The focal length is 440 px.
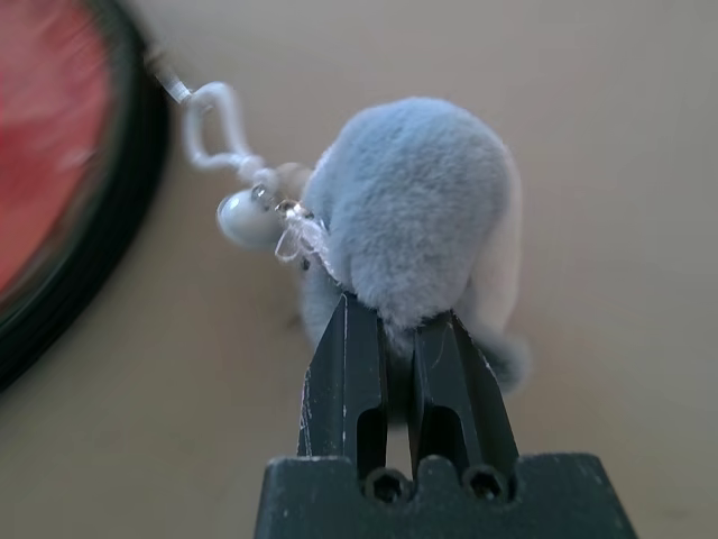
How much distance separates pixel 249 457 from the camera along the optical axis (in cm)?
13.5

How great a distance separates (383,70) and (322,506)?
15.3 cm

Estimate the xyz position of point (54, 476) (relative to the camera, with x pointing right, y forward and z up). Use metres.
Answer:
(-0.090, 0.133, -0.063)

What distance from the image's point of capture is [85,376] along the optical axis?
0.14m

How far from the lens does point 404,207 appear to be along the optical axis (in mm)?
99

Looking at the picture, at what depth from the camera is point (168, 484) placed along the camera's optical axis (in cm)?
13.3

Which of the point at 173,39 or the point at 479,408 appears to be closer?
the point at 479,408

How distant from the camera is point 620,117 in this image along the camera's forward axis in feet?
0.54

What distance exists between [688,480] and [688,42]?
6.31 inches

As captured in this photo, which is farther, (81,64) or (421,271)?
(81,64)

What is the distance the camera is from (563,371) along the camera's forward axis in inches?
5.63

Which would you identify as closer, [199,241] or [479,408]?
[479,408]

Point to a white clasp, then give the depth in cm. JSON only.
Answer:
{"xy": [214, 118], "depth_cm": 16.0}

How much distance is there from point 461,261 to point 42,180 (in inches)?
5.26

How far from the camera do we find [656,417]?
14.1 centimetres

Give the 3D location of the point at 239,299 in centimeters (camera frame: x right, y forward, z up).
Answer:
(-3.7, 14.6, -1.0)

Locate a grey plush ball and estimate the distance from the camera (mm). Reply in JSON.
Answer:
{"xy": [415, 202], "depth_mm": 99}

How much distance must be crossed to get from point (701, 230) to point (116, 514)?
214 mm

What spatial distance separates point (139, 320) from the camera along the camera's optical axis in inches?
5.64
